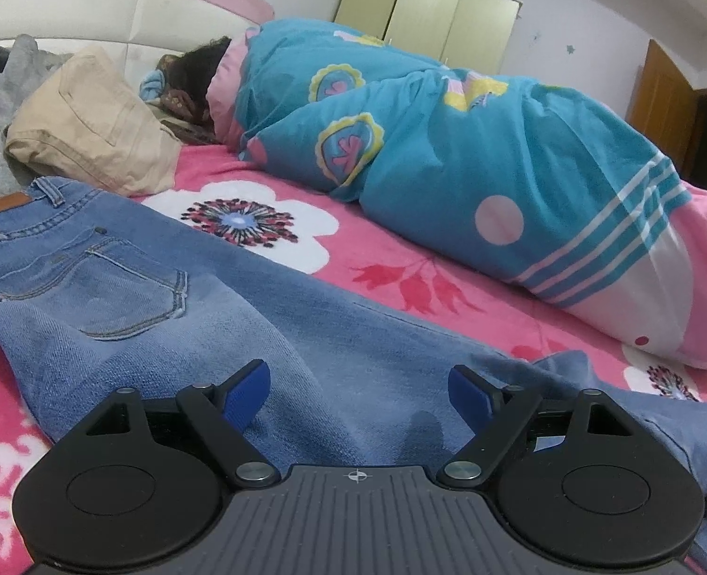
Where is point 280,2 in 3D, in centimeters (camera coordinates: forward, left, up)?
(118.6, 33.5, 128.3)

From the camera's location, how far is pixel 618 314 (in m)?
0.35

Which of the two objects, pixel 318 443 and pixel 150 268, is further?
pixel 150 268

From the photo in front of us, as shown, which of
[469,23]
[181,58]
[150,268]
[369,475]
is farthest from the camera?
[469,23]

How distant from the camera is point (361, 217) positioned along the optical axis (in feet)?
1.59

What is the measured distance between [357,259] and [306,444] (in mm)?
262

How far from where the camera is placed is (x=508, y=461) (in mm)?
67

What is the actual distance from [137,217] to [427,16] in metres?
2.08

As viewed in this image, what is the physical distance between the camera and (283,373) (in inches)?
5.76

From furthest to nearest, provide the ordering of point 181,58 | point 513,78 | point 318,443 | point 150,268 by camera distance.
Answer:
1. point 181,58
2. point 513,78
3. point 150,268
4. point 318,443

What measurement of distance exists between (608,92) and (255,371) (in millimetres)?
2853

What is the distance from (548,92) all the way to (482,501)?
486 mm

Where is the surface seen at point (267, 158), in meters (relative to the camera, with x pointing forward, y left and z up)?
(0.527, 0.138, 0.205)

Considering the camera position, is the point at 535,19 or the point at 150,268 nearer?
the point at 150,268

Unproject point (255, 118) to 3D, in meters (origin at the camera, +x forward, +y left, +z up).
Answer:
(0.591, 0.184, 0.315)

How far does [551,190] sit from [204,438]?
0.40m

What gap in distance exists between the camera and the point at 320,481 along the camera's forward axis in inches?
2.35

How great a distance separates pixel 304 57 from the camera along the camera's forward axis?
1.888 ft

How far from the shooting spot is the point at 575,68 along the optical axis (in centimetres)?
176.5

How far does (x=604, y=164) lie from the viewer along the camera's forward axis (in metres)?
0.31

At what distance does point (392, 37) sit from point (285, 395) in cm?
212.1

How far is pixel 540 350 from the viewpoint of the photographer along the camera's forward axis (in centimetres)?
31.9

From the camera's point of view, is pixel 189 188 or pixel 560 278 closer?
pixel 560 278
